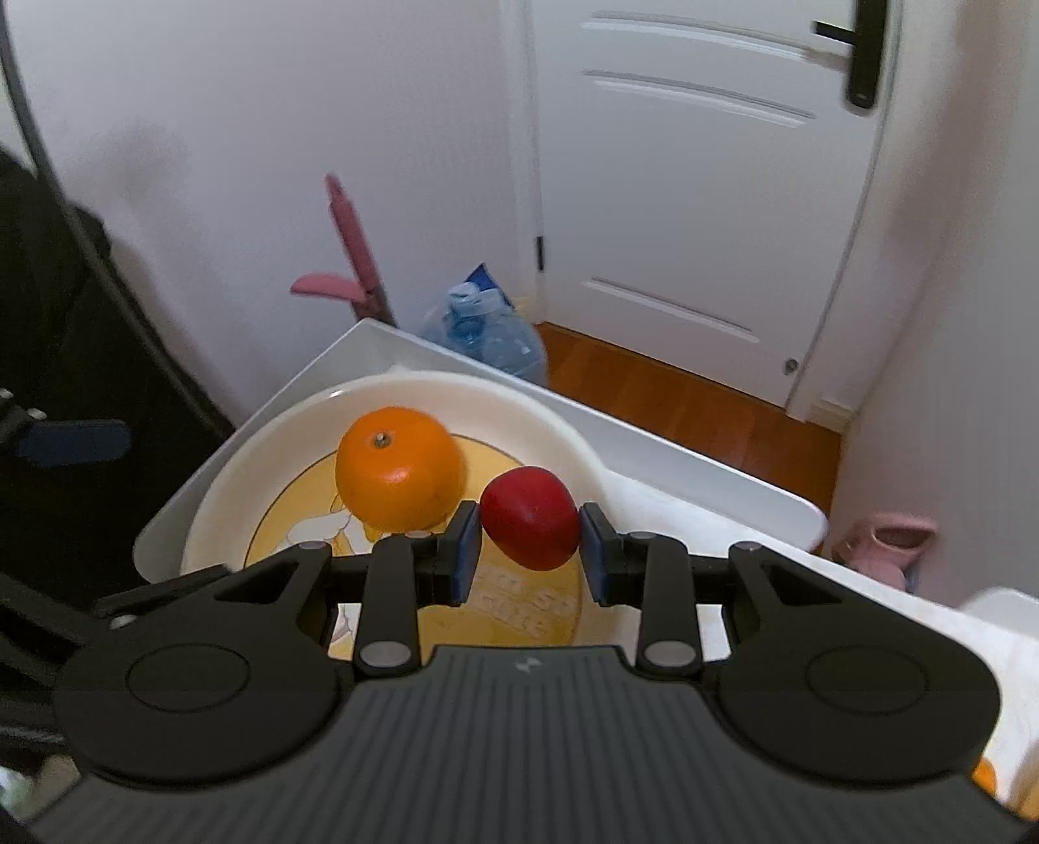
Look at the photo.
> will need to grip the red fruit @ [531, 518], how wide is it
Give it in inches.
1.0 in
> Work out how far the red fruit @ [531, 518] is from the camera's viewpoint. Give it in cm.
13.1 cm
